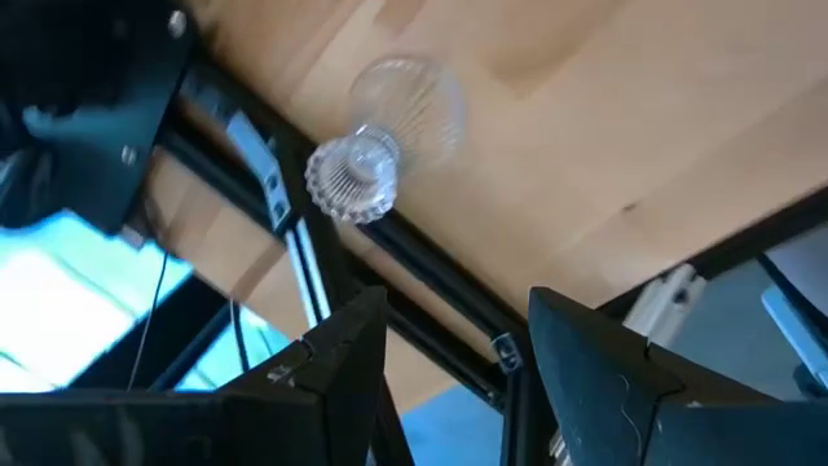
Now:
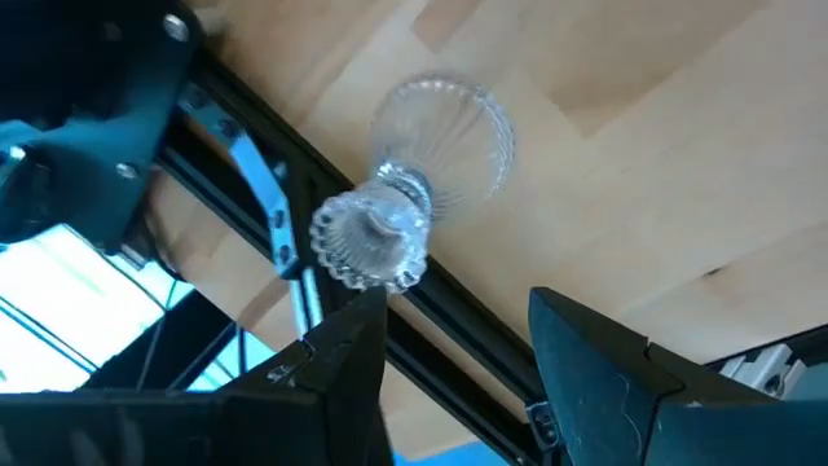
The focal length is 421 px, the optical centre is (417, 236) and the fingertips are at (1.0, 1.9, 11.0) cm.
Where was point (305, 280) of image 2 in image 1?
[299, 228]
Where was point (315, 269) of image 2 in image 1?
[307, 219]
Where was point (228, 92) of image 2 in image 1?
[222, 80]
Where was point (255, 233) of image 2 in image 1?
[250, 205]
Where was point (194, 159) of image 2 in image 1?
[192, 140]
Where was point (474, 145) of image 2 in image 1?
[433, 111]
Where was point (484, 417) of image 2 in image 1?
[457, 357]
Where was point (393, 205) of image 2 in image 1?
[371, 152]
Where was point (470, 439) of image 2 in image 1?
[452, 383]
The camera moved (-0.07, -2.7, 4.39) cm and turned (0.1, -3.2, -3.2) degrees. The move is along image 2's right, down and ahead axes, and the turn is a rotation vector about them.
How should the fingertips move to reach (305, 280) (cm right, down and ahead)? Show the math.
Match in image 1: (299, 228)
Lens distortion: small
Without the rotation = (299, 228) rotated by (-0.1, 3.2, 3.2) degrees = (325, 223)
Shift in y = 223 − 280 = -57 px
Pixels from centre = 223 − 236 = -13 px
Depth = (focal length × move down − pixels from centre × move ahead) ÷ shift = (421 × (-2.7) − (-13) × 4.39) ÷ (-57) = (-1136.7 − (-57.07)) ÷ (-57) = -1079.63 ÷ (-57) = 18.9 cm
Right of the camera = (x − centre x) × depth ÷ focal length = (305 − 417) × 18.9 ÷ 421 = -5.0 cm
Down from the camera = (y − centre y) × depth ÷ focal length = (280 − 236) × 18.9 ÷ 421 = 2.0 cm
From the fingertips = (right, down, depth) − fingertips = (-5.0, 2.0, 18.9) − (1.0, 1.9, 11.0) = (-6.0, 0.1, 7.9) cm
Between the fingers? no
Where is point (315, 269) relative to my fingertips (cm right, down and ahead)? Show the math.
Match in image 1: (307, 219)
Lens distortion: small
Without the rotation = (307, 219) rotated by (-0.1, 3.2, 3.2) degrees = (333, 215)
Shift in y = 215 − 269 = -54 px
Pixels from centre = 215 − 236 = -21 px
Depth = (focal length × move down − pixels from centre × move ahead) ÷ shift = (421 × (-2.7) − (-21) × 4.39) ÷ (-54) = (-1136.7 − (-92.19)) ÷ (-54) = -1044.51 ÷ (-54) = 19.3 cm
Right of the camera = (x − centre x) × depth ÷ focal length = (315 − 417) × 19.3 ÷ 421 = -4.7 cm
Down from the camera = (y − centre y) × depth ÷ focal length = (269 − 236) × 19.3 ÷ 421 = 1.5 cm
From the fingertips = (right, down, depth) − fingertips = (-4.7, 1.5, 19.3) − (1.0, 1.9, 11.0) = (-5.7, -0.4, 8.3) cm
Between the fingers? no
